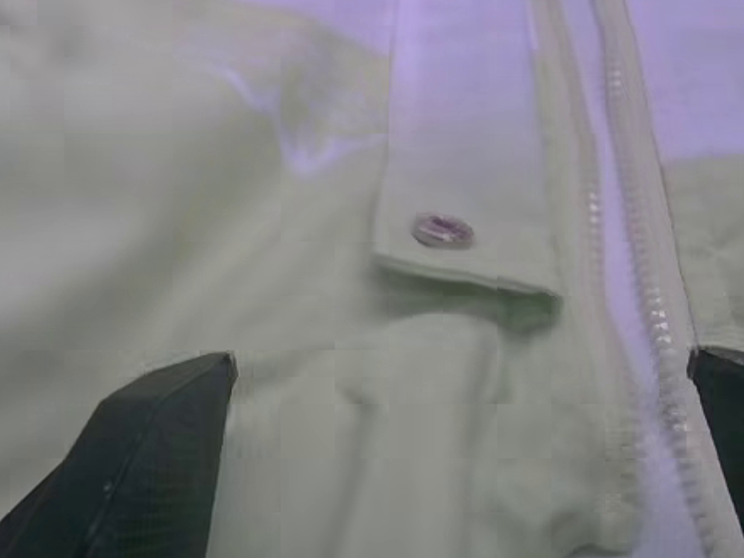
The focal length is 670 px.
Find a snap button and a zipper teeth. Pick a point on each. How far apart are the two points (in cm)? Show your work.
Snap button: at (440, 229), depth: about 13.3 cm
Zipper teeth: at (643, 256), depth: about 13.2 cm
Gap in the image plane: about 4.1 cm
Depth gap = 13.3 - 13.2 = 0.1 cm
Distance = sqrt(gap in the image plane^2 + depth gap^2) = sqrt(4.1^2 + 0.1^2) = 4.1 cm
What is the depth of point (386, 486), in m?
0.099
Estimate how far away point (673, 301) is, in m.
0.126
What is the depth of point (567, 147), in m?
0.150
